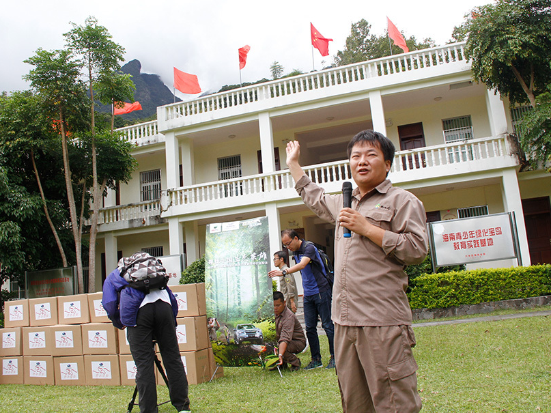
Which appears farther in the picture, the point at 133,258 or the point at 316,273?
the point at 316,273

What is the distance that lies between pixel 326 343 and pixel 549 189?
1111cm

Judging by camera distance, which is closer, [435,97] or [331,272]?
[331,272]

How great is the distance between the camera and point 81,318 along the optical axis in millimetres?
6068

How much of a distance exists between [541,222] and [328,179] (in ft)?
23.9

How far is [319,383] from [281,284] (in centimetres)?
377

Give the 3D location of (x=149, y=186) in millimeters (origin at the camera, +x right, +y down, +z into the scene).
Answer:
(-5539, -904, 19065)

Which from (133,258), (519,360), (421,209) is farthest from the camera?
(519,360)

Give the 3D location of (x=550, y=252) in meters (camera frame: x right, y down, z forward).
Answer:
(8.95, 1.49, 14.43)

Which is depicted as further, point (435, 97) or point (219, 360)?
point (435, 97)

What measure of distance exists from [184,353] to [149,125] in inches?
553

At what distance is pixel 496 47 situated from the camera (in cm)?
1132

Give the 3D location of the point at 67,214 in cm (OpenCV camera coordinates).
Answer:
(-730, 26, 1514)

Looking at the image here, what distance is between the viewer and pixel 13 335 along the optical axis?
21.5 feet

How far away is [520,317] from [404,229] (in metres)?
7.28

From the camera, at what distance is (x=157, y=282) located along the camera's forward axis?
394cm

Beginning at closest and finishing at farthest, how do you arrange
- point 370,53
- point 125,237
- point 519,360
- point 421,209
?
point 421,209, point 519,360, point 125,237, point 370,53

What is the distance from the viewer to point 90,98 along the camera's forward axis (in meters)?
14.1

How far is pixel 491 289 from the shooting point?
963 centimetres

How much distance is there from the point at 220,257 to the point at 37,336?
3002mm

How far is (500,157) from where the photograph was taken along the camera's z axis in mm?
13005

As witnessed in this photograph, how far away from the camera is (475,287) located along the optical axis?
9.71 metres

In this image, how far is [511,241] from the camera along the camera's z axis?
10089 millimetres
